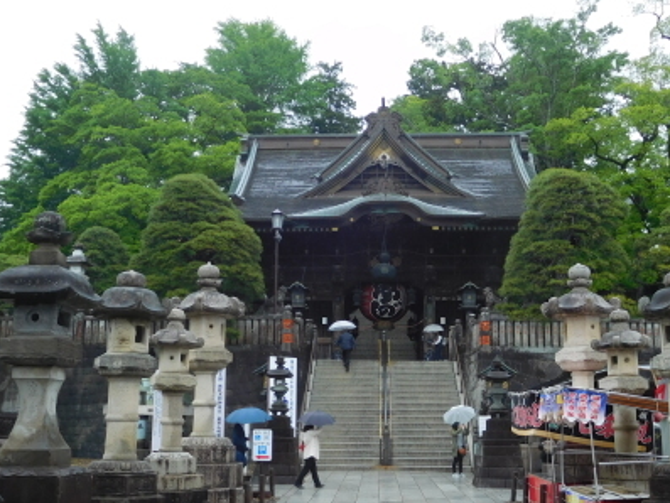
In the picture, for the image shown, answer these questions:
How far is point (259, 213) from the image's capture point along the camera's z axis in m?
30.8

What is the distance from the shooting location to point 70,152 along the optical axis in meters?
36.6

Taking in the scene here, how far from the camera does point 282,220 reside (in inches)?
1070

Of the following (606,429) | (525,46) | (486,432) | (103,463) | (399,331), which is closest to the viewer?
(103,463)

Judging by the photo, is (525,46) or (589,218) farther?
(525,46)

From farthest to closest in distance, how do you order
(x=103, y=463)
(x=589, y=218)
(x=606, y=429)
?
(x=589, y=218) → (x=606, y=429) → (x=103, y=463)

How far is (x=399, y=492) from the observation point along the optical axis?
15.8m

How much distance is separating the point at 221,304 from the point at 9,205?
2504cm

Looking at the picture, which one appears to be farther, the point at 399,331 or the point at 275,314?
the point at 399,331

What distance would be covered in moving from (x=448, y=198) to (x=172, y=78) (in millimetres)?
16778

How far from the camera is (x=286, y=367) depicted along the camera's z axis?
20578mm

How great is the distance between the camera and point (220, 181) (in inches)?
1479

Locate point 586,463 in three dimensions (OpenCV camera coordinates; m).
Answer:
(4.34, 3.65, 12.67)

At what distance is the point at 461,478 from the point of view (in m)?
18.7

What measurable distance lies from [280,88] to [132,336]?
128 ft

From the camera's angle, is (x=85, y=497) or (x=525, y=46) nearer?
(x=85, y=497)

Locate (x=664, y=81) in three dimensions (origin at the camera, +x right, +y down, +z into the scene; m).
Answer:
(13.70, -7.03, 31.62)

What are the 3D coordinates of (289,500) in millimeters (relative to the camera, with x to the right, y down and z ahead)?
(-921, 5021, 14830)

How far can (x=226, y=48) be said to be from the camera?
48.0 metres

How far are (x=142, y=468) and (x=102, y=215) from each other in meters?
20.7

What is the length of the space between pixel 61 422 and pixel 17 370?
1791 cm

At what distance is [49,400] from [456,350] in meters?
19.8

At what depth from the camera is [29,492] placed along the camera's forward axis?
267 inches
